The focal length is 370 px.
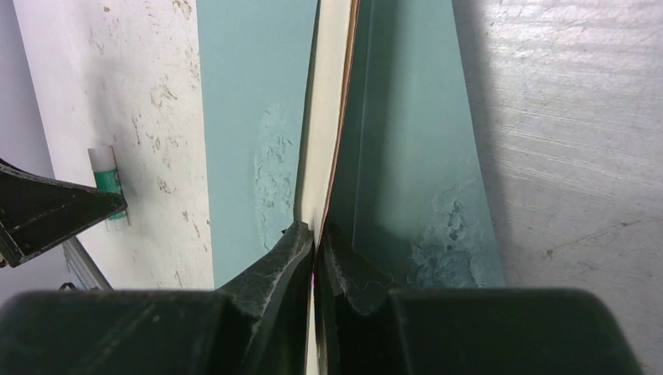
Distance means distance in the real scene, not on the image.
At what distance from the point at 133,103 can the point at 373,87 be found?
23.0cm

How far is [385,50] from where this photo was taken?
0.113 m

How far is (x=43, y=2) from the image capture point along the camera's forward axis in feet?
1.287

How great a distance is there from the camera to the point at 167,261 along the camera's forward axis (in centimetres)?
30.2

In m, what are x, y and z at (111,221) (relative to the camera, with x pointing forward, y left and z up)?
(0.407, 0.251, -0.039)

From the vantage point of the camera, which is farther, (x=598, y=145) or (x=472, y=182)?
(x=472, y=182)

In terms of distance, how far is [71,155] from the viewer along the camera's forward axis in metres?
0.479

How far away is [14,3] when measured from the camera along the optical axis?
504mm

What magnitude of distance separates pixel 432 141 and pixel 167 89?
0.608 ft

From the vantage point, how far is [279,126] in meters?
0.158

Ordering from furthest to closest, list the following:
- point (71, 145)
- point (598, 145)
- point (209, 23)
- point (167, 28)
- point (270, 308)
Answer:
point (71, 145) → point (167, 28) → point (209, 23) → point (598, 145) → point (270, 308)

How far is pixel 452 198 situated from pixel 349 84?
0.051m

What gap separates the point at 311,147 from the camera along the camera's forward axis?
14.6 centimetres

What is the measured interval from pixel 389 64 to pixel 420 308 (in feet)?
0.309

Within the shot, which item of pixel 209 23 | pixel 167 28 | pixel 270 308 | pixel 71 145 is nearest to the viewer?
pixel 270 308

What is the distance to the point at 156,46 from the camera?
0.223m

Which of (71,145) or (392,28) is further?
(71,145)

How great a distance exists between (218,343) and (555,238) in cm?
8.9

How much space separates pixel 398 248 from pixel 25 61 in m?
0.699

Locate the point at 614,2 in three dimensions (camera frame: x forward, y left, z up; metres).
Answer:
(0.076, -0.058, 0.038)

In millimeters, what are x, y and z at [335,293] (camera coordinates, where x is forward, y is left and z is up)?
(86, -1, -25)

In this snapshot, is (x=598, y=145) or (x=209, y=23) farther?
(x=209, y=23)

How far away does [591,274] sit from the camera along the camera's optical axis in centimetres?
9.0
